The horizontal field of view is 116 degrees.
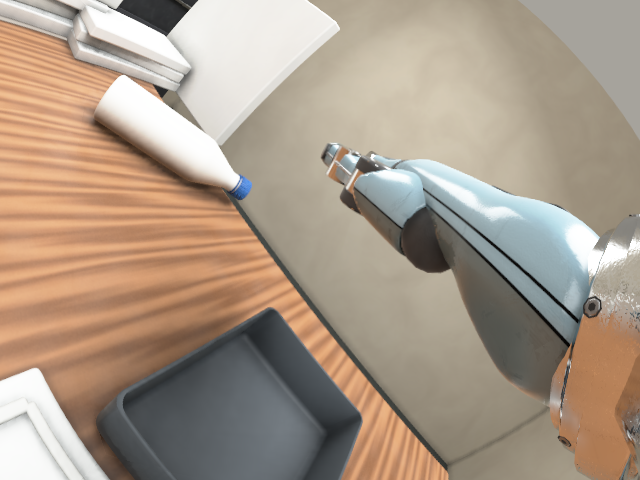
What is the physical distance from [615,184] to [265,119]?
8.107 feet

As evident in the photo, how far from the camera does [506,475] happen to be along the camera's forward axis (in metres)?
1.386

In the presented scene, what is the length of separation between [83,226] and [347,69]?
2071mm

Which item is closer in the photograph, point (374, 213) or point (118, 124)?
point (374, 213)

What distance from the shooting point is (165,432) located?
0.163 m

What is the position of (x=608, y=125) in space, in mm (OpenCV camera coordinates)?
(1896, -753, 1367)

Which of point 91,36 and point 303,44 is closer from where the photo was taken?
point 91,36

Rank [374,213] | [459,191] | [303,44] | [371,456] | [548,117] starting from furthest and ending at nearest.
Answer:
[548,117]
[303,44]
[371,456]
[374,213]
[459,191]

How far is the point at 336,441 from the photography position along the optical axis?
247mm

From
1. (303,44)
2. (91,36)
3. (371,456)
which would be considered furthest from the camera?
(303,44)

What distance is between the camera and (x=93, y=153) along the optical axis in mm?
274

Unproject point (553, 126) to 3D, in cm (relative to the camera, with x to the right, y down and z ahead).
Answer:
(146.3, -71.1, 151.7)

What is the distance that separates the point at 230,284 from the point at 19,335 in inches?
9.02

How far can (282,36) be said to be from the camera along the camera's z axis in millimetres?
491

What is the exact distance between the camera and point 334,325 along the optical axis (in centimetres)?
209.6

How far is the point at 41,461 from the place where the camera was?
0.271 ft

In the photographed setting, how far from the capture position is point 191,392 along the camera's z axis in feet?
0.664

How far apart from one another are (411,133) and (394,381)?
1.642 m

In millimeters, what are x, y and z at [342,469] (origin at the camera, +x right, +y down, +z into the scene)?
(17, 173, 194)

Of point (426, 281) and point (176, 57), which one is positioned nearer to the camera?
point (176, 57)

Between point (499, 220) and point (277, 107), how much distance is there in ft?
7.388

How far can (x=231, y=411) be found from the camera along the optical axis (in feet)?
0.714

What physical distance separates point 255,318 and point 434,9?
2322 mm
